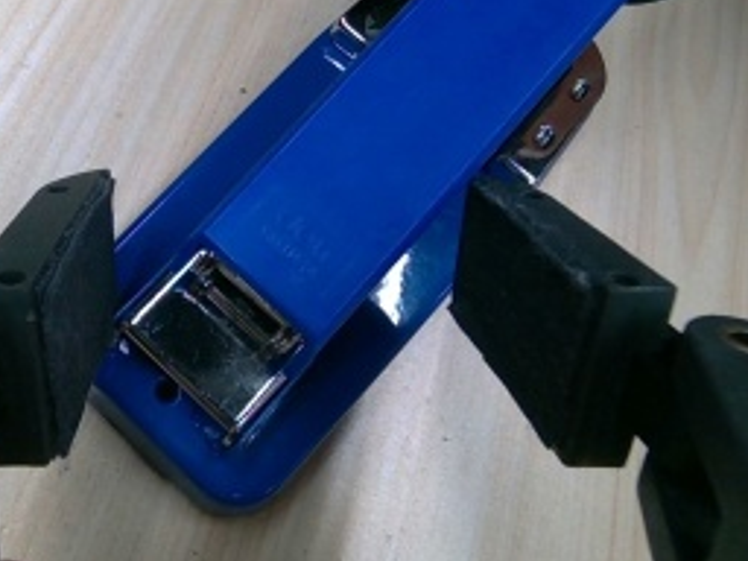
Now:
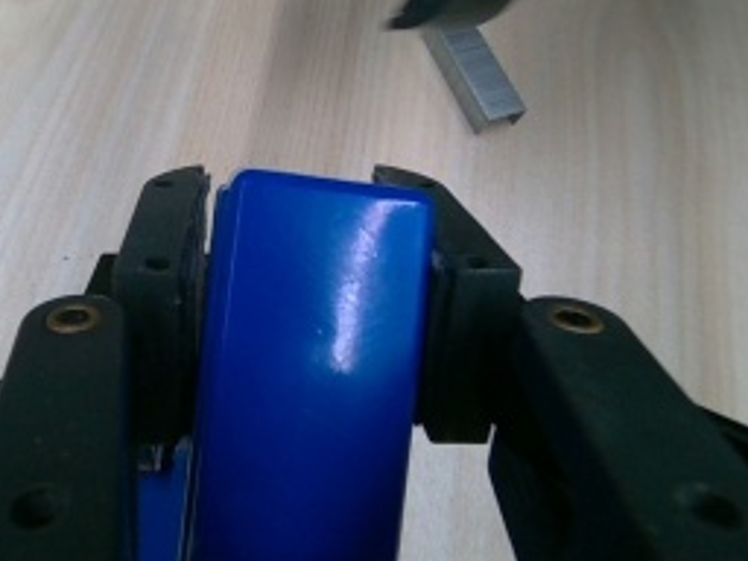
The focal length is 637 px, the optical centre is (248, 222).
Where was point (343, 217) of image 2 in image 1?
moved
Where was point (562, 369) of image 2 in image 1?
on the gripper
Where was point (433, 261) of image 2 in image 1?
on the gripper
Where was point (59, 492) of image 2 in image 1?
on the gripper
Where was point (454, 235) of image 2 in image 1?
on the gripper
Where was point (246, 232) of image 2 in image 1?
moved
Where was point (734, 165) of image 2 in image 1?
out of view
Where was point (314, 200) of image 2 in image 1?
moved
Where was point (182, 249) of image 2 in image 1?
on the gripper
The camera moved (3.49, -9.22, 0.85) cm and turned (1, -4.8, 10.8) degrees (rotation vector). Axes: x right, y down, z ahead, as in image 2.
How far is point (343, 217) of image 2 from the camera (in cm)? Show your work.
In image 1: it moved, so can't triangulate
Depth by eye ≈ 7.5 cm
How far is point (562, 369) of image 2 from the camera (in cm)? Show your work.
In image 1: it moves with the camera, so can't triangulate
Depth by eye ≈ 6.3 cm
